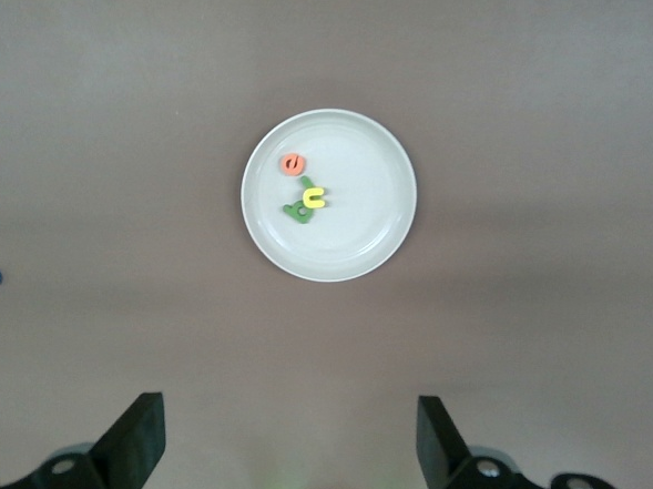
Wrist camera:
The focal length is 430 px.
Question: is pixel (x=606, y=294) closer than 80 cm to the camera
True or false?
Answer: true

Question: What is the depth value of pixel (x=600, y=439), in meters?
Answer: Close to 0.609 m.

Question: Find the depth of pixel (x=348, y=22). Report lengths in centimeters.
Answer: It's about 45.7 cm away.

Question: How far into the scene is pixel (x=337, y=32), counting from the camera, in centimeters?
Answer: Roughly 46.0 cm from the viewpoint.

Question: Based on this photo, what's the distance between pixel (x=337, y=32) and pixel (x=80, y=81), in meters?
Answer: That's roughly 0.289 m.

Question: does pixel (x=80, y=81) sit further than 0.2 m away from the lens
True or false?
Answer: true

